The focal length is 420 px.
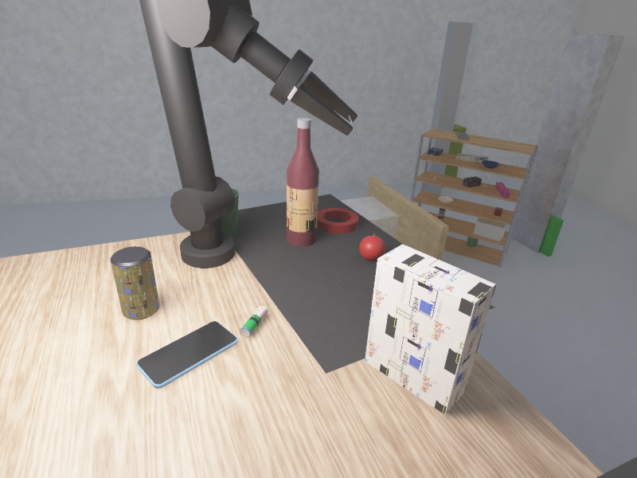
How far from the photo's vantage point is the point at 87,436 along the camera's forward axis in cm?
55.4

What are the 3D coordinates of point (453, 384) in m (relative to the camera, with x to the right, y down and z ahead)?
(0.186, 0.201, 0.576)

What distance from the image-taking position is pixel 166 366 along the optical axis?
65.8cm

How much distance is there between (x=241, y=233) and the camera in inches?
42.57

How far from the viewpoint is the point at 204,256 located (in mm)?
909

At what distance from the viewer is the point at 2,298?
804 mm

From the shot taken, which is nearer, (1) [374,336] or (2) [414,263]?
(2) [414,263]

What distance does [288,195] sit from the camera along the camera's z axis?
38.74 inches

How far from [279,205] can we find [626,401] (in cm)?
177.6

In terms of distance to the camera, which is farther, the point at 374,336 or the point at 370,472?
the point at 374,336

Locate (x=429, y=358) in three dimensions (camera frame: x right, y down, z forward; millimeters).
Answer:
(157, 169, 591)

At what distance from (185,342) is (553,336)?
2115 mm

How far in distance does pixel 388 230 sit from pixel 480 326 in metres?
2.06

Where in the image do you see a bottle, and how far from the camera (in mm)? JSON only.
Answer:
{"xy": [302, 190], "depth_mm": 960}

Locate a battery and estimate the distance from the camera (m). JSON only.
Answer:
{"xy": [253, 322], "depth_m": 0.742}

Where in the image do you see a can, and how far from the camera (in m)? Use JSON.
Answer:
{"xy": [135, 282], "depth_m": 0.724}

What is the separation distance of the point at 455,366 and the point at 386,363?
0.407ft

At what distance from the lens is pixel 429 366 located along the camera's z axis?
59.6 cm

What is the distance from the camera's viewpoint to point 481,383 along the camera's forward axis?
0.66 meters

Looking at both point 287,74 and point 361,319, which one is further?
point 361,319
